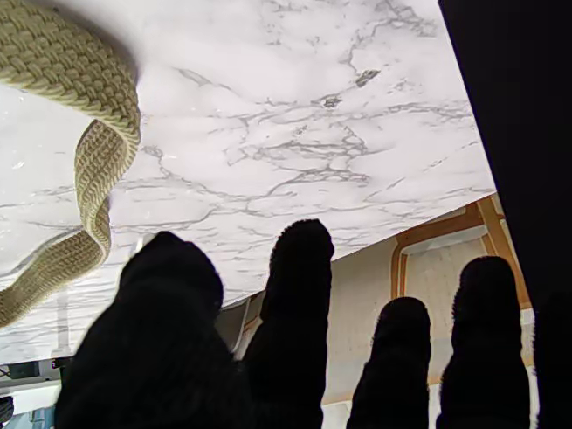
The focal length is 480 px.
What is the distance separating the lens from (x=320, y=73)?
22.7cm

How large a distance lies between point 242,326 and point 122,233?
22.95 inches

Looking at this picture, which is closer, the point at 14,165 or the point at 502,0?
the point at 502,0

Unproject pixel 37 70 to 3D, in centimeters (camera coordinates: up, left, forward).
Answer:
(4.5, 7.6, 16.7)

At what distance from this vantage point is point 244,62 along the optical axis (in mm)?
213

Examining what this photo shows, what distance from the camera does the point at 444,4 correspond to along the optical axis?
0.182 m

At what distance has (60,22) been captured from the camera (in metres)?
0.174

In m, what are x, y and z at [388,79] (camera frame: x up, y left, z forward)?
(0.068, -0.052, 0.239)

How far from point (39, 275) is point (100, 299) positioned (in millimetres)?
189

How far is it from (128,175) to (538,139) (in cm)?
22.9

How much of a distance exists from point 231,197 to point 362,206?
13.3 centimetres

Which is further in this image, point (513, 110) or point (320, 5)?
point (320, 5)

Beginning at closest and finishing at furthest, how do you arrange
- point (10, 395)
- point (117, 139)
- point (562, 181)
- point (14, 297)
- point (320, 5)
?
point (562, 181) → point (320, 5) → point (117, 139) → point (14, 297) → point (10, 395)

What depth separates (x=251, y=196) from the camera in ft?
1.197

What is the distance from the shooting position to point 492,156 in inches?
6.41

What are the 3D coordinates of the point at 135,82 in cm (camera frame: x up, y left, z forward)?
(5.5, 6.1, 21.6)

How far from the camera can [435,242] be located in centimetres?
60.7

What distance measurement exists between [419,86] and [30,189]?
0.224 metres

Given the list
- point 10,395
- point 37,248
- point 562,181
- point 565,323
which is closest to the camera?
point 565,323

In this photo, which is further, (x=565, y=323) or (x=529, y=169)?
(x=529, y=169)

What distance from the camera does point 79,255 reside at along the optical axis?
0.374 m

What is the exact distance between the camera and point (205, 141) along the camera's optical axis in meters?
0.273

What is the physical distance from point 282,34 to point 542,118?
10.7cm
